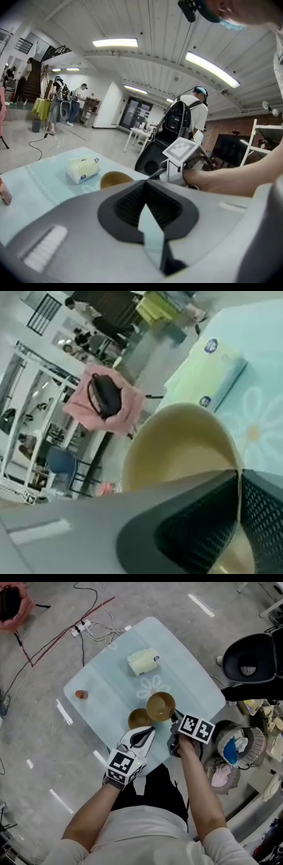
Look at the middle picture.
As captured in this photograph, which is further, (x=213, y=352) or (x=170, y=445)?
(x=213, y=352)

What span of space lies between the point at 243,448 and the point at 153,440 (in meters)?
0.15

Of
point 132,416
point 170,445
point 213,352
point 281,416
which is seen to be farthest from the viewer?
point 132,416

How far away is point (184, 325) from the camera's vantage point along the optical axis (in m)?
2.41

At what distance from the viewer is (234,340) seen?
0.34 m

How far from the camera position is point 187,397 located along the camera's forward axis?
1.031ft

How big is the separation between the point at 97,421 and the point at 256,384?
1.94 meters

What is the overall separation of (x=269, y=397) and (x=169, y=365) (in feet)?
7.85

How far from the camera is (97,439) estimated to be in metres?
3.69

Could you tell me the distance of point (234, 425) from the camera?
0.908ft

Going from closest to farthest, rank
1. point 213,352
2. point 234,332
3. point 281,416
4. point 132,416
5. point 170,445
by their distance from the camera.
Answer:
point 170,445 → point 281,416 → point 213,352 → point 234,332 → point 132,416

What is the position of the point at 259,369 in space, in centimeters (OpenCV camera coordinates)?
(18.7, -10.1, 25.7)

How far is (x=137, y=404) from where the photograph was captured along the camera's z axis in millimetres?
2039

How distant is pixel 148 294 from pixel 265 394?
2.90 meters

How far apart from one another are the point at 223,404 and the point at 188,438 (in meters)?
0.19

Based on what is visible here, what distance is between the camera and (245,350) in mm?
304

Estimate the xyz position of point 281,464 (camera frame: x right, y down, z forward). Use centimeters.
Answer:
(15.9, 4.9, 19.0)

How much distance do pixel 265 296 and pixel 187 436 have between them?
1945mm

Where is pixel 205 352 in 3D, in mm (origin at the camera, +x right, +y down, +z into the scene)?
(97, -129, 283)

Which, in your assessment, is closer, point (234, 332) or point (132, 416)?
point (234, 332)

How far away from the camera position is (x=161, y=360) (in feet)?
9.35

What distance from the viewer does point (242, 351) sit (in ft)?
1.02

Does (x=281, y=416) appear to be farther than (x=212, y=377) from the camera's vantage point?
No
